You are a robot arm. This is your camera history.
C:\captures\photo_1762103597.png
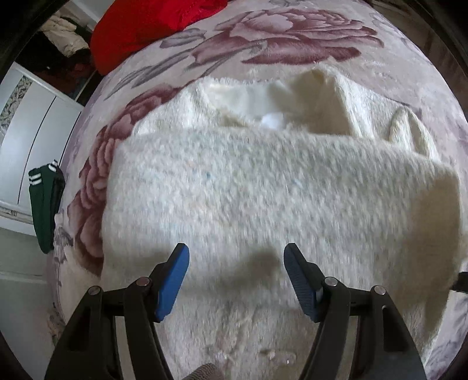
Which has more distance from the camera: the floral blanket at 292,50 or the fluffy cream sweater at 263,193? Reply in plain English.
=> That would be the floral blanket.
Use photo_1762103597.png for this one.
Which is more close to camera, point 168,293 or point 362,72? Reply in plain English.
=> Point 168,293 sits closer.
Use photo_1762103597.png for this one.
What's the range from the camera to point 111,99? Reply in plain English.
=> Depth: 40.2 centimeters.
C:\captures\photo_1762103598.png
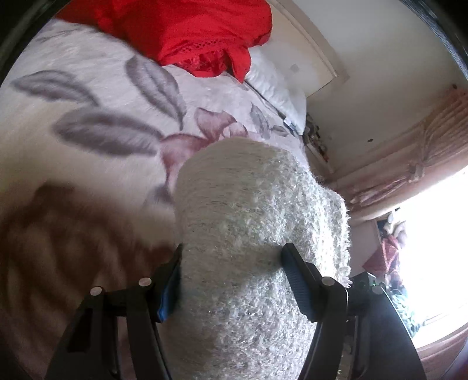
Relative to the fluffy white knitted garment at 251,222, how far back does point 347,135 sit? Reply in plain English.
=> Roughly 124.0 centimeters.
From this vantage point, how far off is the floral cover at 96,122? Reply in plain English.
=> I'd say 18.9 centimeters.
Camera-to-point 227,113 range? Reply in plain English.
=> The depth is 46.7 centimeters.
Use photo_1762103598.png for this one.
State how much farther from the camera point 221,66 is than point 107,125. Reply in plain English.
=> Roughly 27.2 centimeters.
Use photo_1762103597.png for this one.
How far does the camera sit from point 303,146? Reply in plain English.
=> It's roughly 13.9 centimeters from the lens.
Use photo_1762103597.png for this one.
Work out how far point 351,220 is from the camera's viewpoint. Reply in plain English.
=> Close to 12.2 centimeters.
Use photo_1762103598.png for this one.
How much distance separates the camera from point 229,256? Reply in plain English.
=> Estimated at 9.4 centimeters.
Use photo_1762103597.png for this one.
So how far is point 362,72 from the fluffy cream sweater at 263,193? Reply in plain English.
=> Roughly 27.6 centimeters in a straight line.
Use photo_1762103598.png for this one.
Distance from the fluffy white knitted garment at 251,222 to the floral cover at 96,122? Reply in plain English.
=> approx 26.6 centimeters
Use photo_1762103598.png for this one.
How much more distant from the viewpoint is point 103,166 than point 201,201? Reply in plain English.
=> Point 103,166 is 7.9 centimeters farther back.
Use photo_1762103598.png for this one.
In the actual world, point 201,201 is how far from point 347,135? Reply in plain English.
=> Around 172.5 centimeters.
